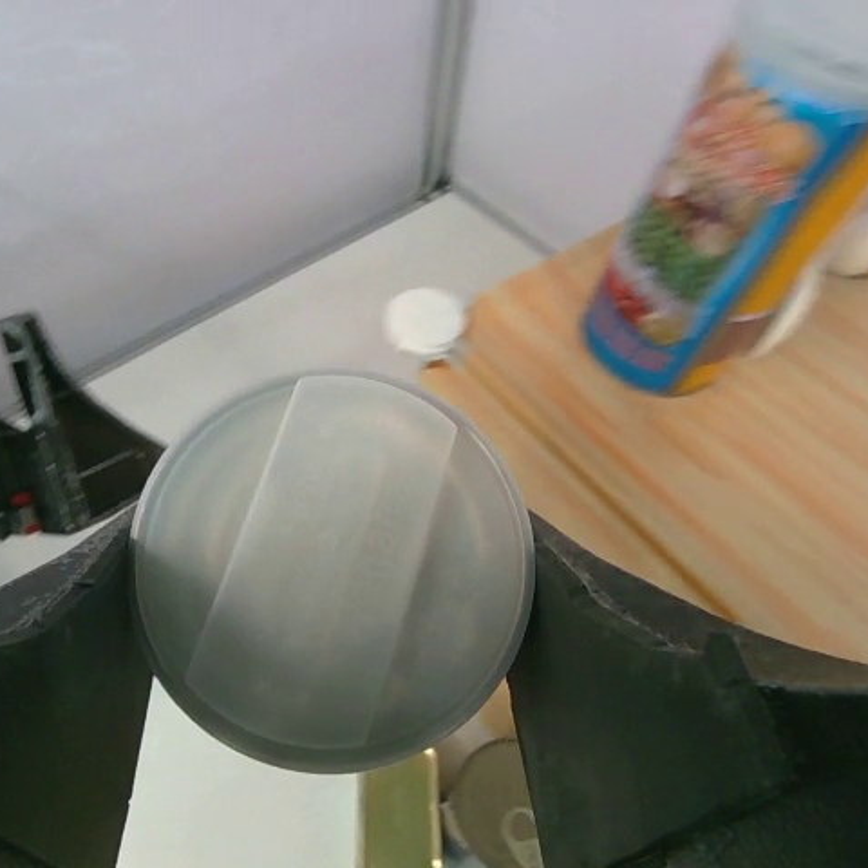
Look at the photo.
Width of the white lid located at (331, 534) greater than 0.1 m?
Nope.

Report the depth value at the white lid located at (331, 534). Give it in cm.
11

